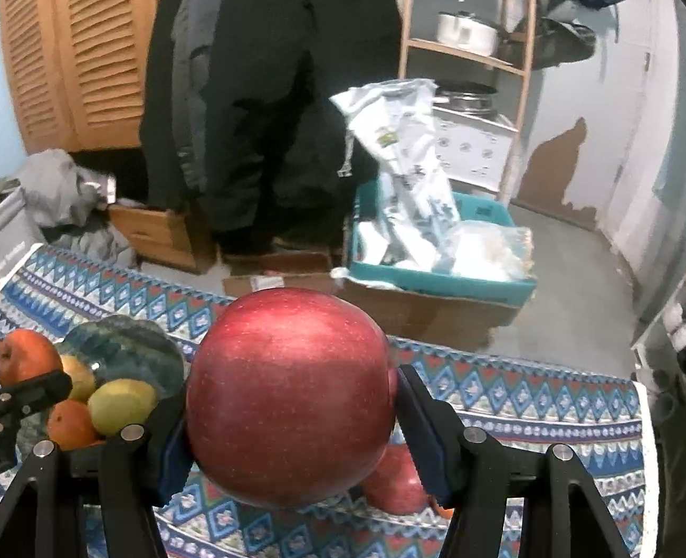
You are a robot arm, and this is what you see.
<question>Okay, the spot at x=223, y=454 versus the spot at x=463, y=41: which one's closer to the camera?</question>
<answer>the spot at x=223, y=454</answer>
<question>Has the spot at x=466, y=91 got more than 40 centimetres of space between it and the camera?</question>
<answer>yes</answer>
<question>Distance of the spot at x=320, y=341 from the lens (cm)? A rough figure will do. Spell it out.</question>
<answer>nine centimetres</answer>
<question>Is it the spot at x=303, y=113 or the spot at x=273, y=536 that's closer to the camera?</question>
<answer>the spot at x=273, y=536</answer>
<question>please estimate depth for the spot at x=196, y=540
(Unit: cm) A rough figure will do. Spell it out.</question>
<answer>nineteen centimetres</answer>
